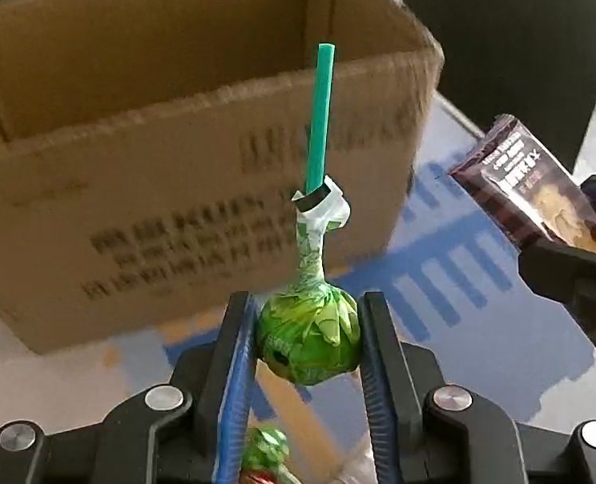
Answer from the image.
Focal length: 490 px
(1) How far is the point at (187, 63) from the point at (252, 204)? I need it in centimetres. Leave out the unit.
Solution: 13.7
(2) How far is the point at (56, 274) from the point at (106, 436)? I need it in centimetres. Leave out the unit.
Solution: 15.4
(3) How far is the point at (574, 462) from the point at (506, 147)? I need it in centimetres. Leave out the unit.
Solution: 10.3
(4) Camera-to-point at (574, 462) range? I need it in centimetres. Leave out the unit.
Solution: 6.6
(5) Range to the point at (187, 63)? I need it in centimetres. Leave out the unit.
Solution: 29.6
